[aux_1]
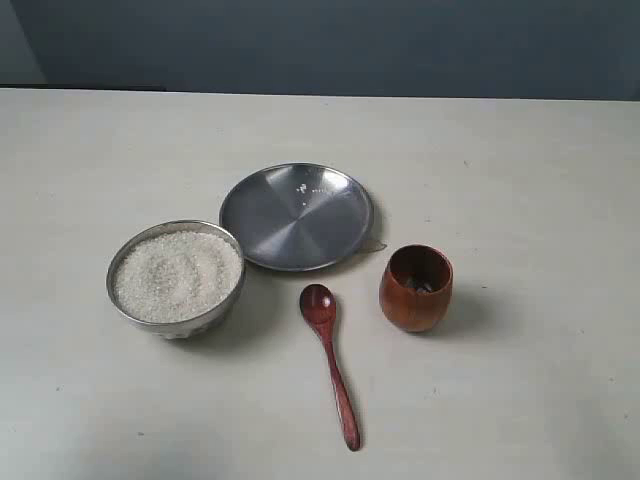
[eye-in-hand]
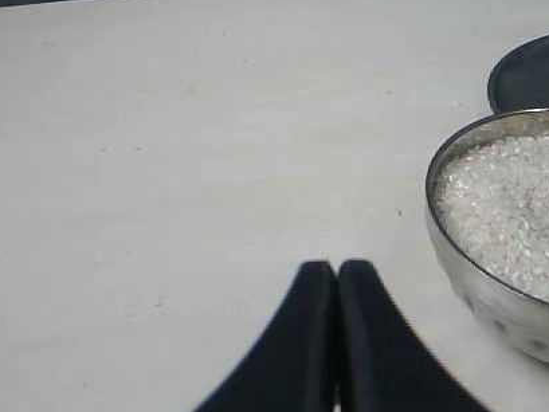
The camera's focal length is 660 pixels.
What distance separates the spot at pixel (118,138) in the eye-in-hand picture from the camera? 18.2 in
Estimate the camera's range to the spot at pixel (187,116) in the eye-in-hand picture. 18.8 in
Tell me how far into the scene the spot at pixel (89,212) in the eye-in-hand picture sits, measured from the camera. 16.0 in
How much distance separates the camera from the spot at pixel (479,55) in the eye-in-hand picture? 20.0 in
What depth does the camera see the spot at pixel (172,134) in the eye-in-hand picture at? 18.1 in
